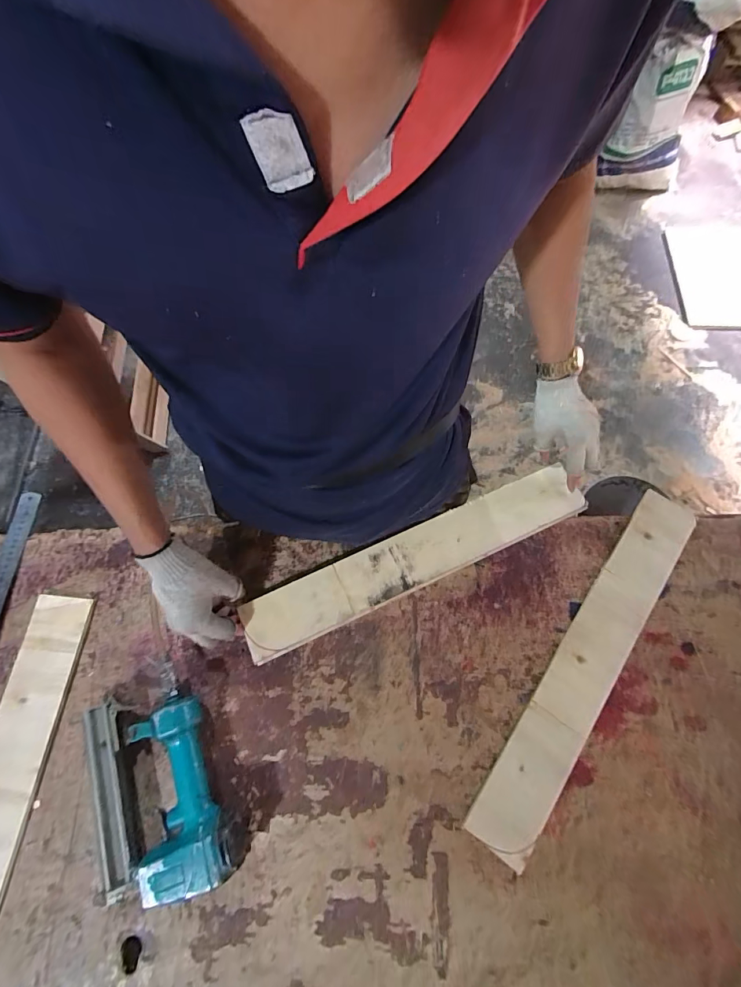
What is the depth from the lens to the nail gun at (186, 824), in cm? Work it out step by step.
Opposite edges: (166, 698), (189, 900)
Physical size across the view: about 25.2 cm
Size in the image = sqrt((189 - 166)^2 + (900 - 698)^2) = 203 px
Focal length: about 390 px
Distance = focal length * physical size / size in the image = 390 * 25.2 / 203 = 48.4 cm
